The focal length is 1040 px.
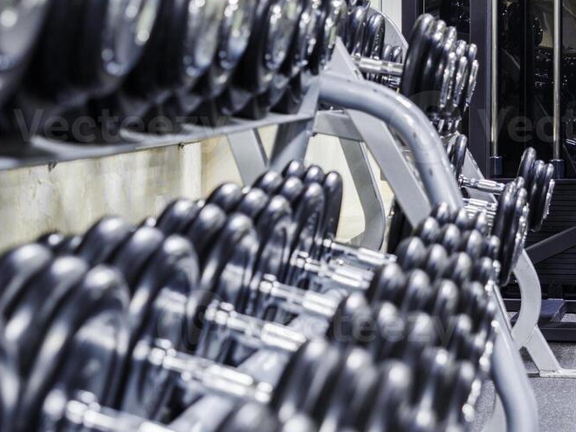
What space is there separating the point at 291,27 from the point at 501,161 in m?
3.04

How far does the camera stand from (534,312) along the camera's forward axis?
3.15 meters

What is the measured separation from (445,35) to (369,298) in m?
1.36

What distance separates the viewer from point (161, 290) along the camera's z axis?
3.66ft

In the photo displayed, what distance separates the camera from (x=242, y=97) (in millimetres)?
1386

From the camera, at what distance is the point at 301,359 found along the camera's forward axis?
103cm

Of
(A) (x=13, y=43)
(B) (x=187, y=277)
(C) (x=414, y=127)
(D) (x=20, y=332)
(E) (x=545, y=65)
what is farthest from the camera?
(E) (x=545, y=65)

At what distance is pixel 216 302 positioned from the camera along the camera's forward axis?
127 cm

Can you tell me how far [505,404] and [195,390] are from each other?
97 centimetres

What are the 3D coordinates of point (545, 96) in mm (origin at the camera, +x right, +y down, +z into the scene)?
(1046, -487, 4234)

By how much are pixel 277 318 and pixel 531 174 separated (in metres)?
1.59

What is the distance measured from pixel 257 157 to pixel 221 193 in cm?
80

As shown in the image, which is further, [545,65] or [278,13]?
[545,65]

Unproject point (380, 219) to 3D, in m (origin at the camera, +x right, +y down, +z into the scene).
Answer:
(0.24, 0.01, 2.73)

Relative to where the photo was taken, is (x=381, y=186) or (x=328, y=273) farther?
(x=381, y=186)

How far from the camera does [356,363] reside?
3.35ft

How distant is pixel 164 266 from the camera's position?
1130 millimetres

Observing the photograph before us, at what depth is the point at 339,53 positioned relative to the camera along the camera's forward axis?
2.17 meters

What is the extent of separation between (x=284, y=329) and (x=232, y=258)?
110 millimetres

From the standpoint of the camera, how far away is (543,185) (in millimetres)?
3048

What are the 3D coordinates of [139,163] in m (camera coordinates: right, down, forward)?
(-0.34, -0.12, 2.36)

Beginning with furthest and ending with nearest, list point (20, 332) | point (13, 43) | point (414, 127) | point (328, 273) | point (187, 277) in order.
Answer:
point (414, 127) > point (328, 273) > point (187, 277) > point (20, 332) > point (13, 43)

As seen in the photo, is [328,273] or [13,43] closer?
[13,43]
